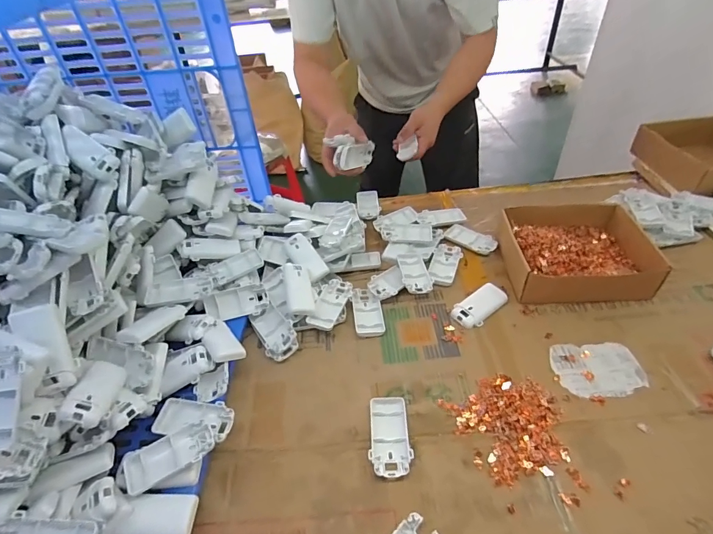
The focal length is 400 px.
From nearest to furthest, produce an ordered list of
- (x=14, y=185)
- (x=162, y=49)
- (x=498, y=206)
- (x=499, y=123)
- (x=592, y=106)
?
1. (x=14, y=185)
2. (x=162, y=49)
3. (x=498, y=206)
4. (x=592, y=106)
5. (x=499, y=123)

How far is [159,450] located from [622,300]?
2.219ft

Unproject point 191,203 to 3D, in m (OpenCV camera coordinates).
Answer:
(-0.268, -0.104, 0.653)

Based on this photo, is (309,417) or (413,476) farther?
(309,417)

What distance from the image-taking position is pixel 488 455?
0.48 metres

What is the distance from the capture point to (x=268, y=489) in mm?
475

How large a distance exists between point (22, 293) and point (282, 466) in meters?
0.36

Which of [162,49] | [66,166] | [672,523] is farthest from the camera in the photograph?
[162,49]

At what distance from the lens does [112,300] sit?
51.4cm

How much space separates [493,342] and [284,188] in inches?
51.26

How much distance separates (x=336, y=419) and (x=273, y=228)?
1.167ft

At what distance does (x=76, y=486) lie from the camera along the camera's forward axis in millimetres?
426

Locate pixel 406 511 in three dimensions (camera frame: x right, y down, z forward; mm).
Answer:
(56, 274, 451)

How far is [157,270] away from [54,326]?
200 mm

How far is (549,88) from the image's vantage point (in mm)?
2398

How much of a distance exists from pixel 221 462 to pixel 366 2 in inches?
37.62

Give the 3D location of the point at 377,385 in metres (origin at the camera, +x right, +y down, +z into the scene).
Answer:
(0.029, 0.164, 0.557)

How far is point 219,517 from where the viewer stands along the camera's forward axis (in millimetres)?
458

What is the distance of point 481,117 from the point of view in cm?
239.4

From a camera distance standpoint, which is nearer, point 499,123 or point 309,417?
point 309,417

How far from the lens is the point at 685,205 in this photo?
734 mm

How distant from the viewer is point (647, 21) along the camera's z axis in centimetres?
111.9

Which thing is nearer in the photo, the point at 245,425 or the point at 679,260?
the point at 245,425
